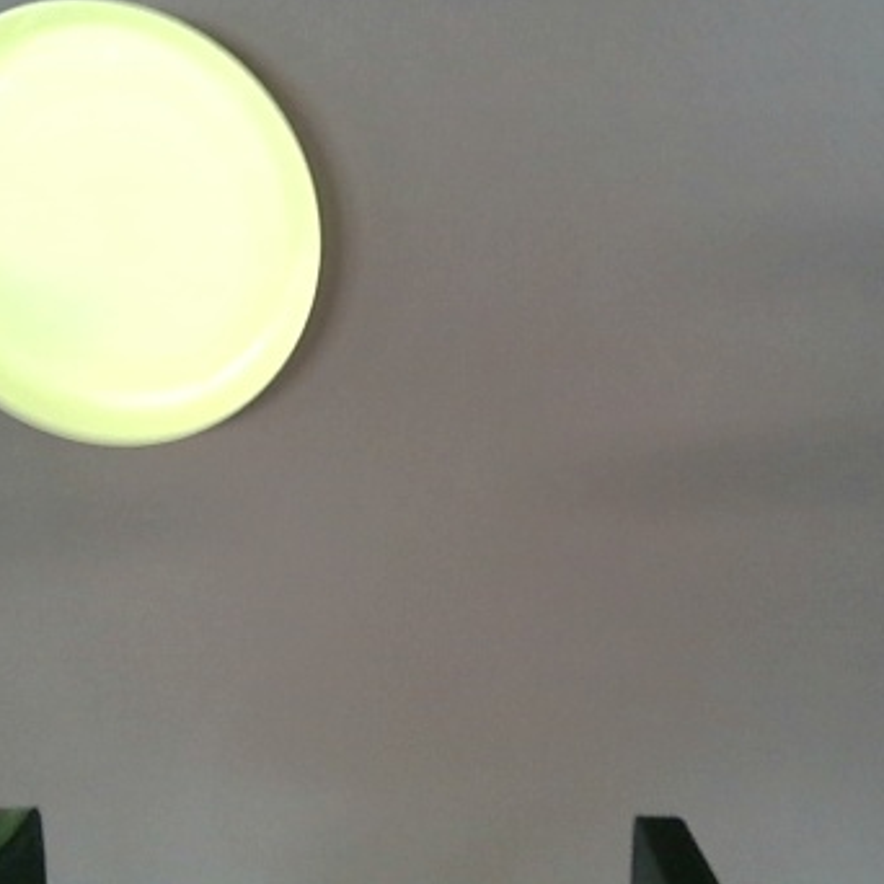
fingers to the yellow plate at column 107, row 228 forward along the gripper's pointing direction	29cm
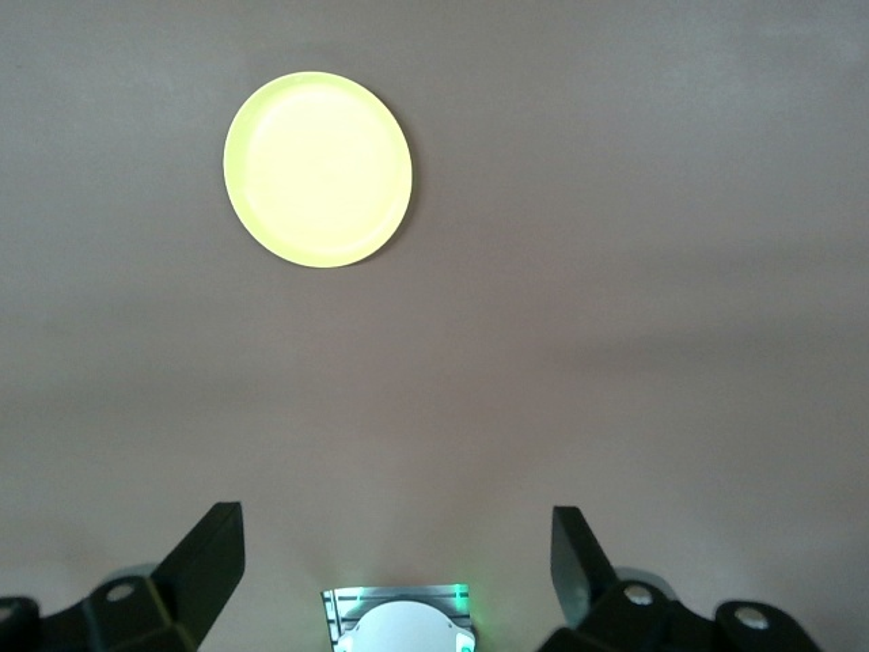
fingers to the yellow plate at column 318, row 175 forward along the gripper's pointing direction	39cm
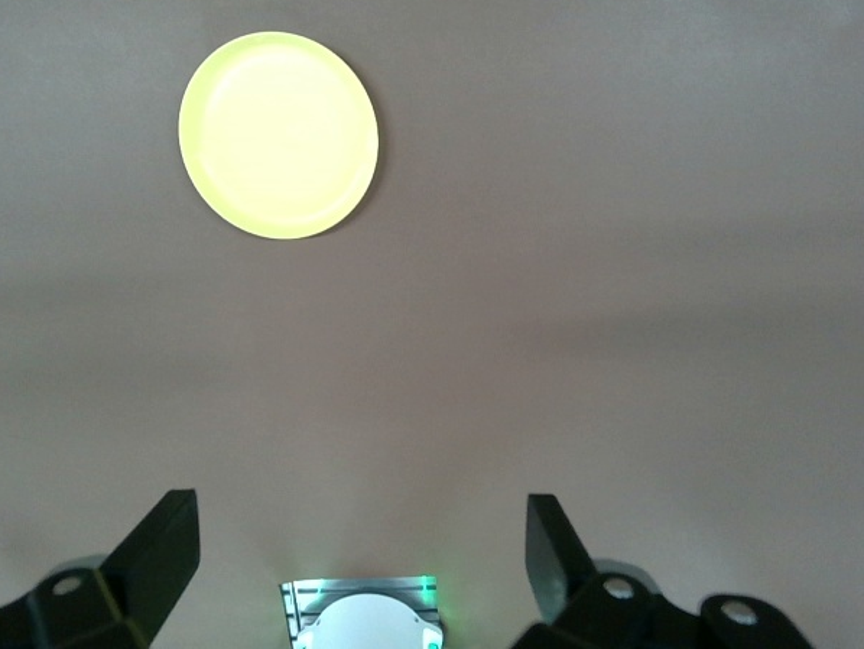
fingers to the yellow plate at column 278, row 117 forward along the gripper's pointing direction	39cm
